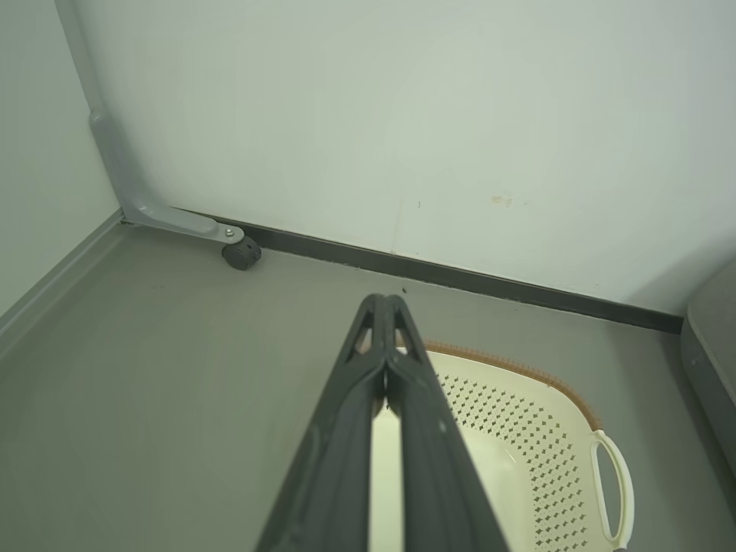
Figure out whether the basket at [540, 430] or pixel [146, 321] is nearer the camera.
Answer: The basket at [540, 430], by the look of it.
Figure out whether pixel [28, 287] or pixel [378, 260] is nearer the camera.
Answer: Pixel [28, 287], by the look of it.
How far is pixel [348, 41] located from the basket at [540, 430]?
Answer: Around 22.3 inches.
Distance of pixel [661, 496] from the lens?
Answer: 19.4 inches.
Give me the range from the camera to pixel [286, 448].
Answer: Close to 19.0 inches.
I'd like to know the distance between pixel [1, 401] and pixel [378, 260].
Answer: 23.4 inches
